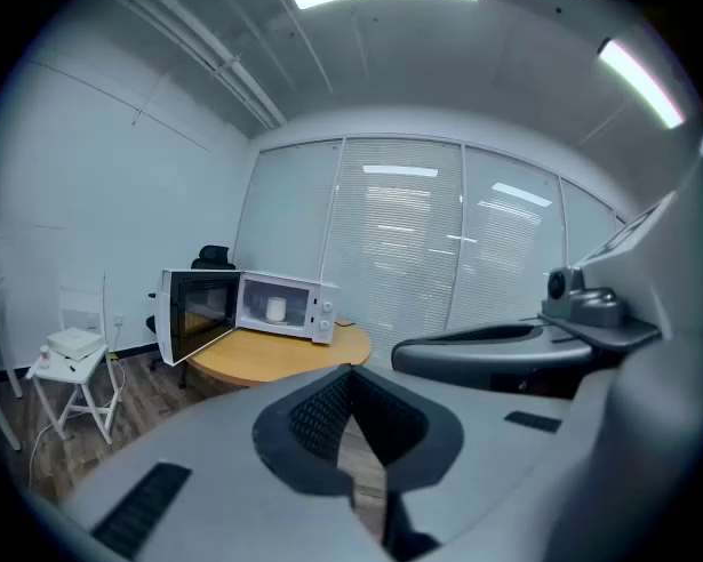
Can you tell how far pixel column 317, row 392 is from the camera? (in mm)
Depth: 74 millimetres.

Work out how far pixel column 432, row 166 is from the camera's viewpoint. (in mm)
I'd estimate 1256 millimetres.

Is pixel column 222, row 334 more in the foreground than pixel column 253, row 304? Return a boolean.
true

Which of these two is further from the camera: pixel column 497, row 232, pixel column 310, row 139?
Pixel column 310, row 139 sits farther back.

